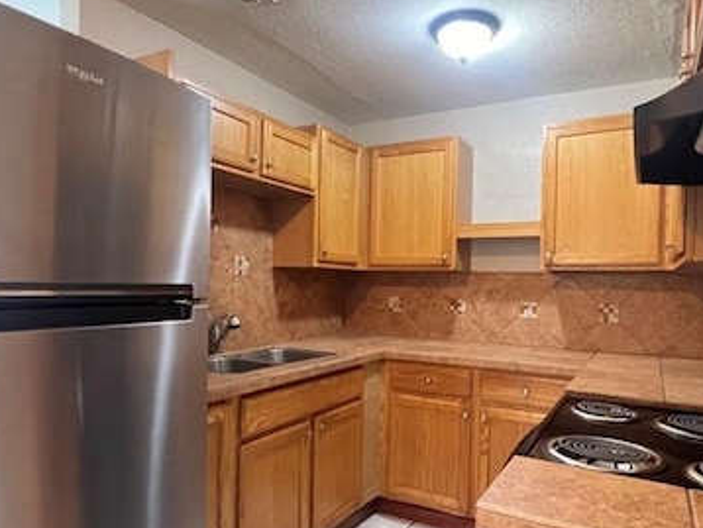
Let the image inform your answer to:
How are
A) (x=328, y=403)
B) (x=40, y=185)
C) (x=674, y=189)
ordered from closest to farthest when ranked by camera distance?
1. (x=40, y=185)
2. (x=674, y=189)
3. (x=328, y=403)

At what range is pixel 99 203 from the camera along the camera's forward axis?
987 millimetres

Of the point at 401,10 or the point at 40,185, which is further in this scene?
the point at 401,10

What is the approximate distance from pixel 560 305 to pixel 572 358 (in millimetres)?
404

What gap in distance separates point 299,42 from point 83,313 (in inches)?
65.7

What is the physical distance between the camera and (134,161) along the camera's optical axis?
106cm

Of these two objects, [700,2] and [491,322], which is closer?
[700,2]

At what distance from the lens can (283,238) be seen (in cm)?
272

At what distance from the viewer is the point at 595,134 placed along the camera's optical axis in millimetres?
2307

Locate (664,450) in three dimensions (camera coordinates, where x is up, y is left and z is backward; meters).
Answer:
(-0.41, -0.68, -0.97)

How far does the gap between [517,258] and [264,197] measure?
4.86ft

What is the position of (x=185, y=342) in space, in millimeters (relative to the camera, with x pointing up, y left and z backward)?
(-192, 385, -1155)

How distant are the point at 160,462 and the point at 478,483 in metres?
1.66

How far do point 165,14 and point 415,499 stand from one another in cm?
247

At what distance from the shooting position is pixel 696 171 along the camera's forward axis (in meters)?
1.34

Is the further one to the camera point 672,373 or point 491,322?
point 491,322

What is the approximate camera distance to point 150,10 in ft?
6.63

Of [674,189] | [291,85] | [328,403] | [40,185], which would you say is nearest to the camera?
[40,185]

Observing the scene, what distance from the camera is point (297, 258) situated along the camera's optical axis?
267 centimetres

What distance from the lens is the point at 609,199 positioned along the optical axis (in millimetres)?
2247

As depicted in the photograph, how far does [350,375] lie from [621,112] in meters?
1.95

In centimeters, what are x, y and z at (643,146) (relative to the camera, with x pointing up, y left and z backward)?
(29, -74, -118)

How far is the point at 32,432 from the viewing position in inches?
34.4
